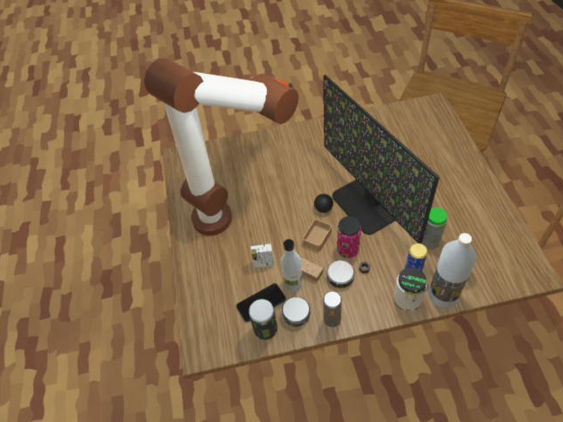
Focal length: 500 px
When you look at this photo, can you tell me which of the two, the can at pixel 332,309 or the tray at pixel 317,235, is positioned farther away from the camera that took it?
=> The tray.
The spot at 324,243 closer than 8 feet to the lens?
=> yes
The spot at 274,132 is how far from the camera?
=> Looks like 6.6 feet.
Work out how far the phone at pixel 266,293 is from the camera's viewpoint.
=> Estimated at 5.2 feet.
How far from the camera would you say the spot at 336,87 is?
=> It's about 5.1 feet away.
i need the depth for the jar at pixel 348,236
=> The camera is 5.0 feet from the jar at pixel 348,236.
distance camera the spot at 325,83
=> Its depth is about 5.2 feet.
